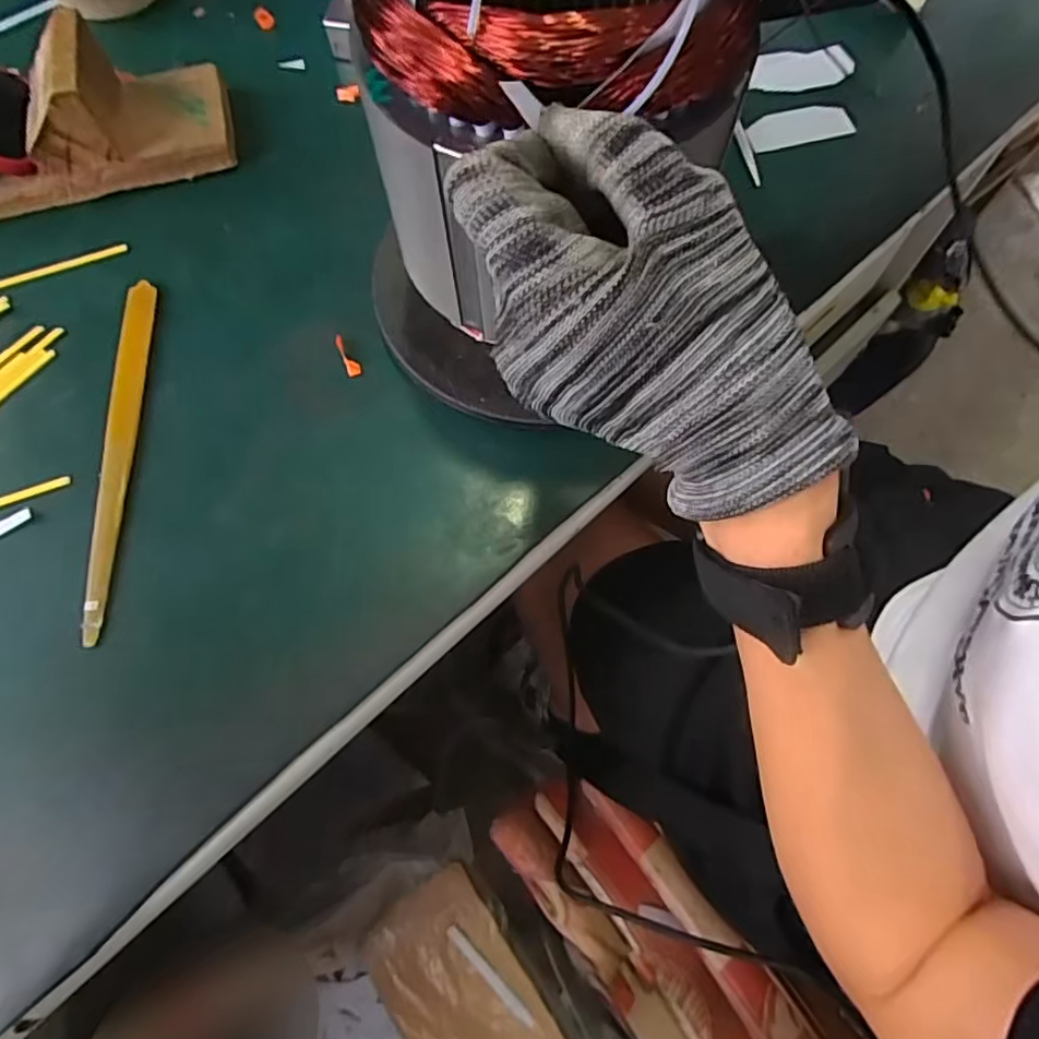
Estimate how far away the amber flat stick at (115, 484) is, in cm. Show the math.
Edge pixels: (146, 281), (89, 647)
True size ~ 20.0 cm
Size in pixels = sqrt((146 - 89)**2 + (647 - 281)**2) = 370 px
Focal length ~ 630 px
Depth = focal length * true size / size in pixels = 630 * 20.0 / 370 = 34.1 cm
